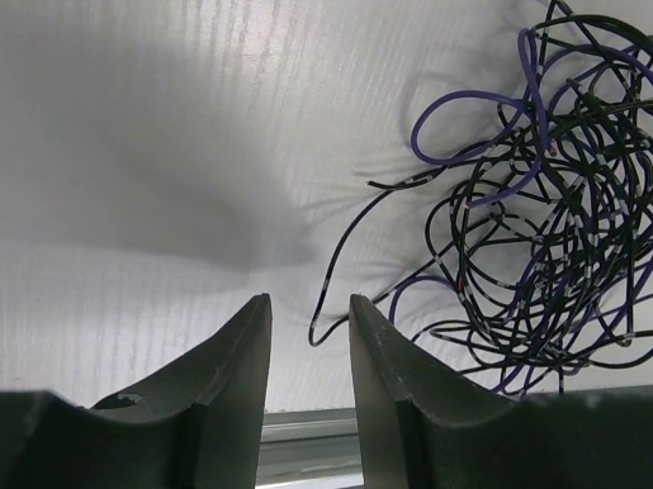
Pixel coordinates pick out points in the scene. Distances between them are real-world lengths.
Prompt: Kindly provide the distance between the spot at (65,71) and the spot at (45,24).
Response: About 1.0 cm

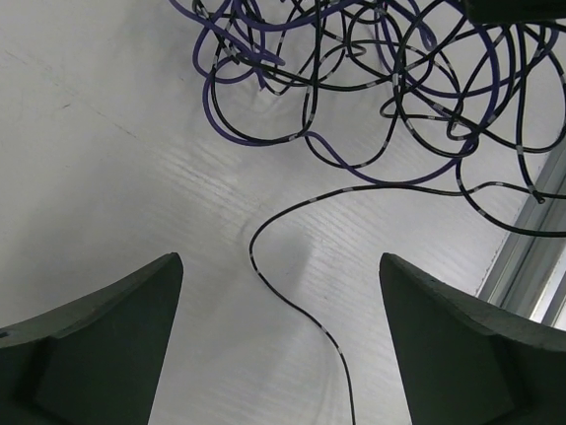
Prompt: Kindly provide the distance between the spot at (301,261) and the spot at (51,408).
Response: About 12.8 cm

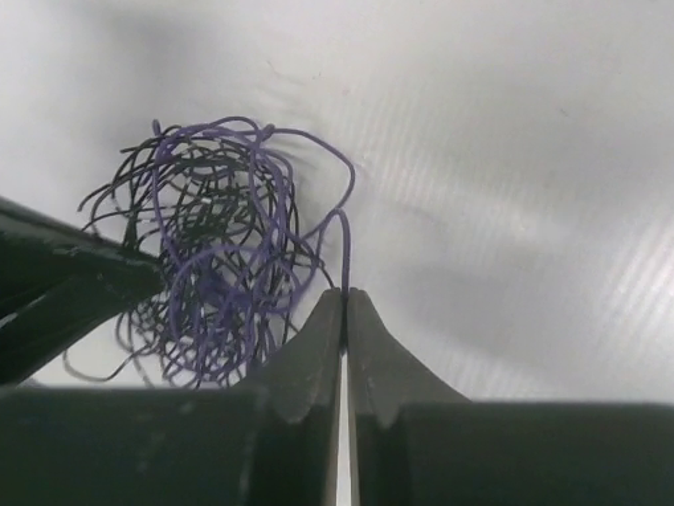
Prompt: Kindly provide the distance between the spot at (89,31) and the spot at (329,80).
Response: About 15.1 cm

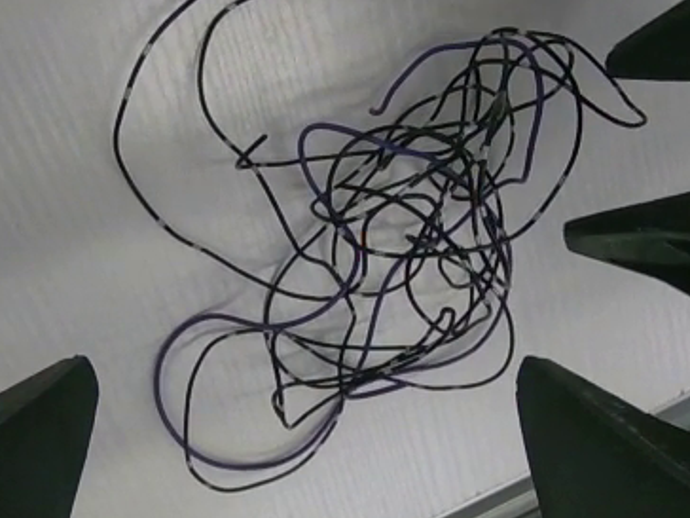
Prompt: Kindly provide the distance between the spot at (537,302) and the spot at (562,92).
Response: About 7.7 cm

